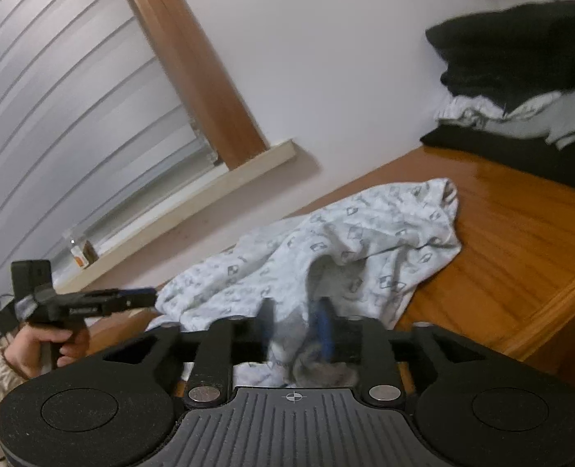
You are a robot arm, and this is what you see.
From the camera's viewpoint, the closer of the surface at (484,198) and the surface at (113,83) is the surface at (484,198).
The z-distance from the camera to the surface at (206,109) is 18.7 inches.
The depth of the surface at (289,114) is 19.4 inches.
The actual distance between the surface at (289,114) and the surface at (498,94) is close to 13.4 inches.
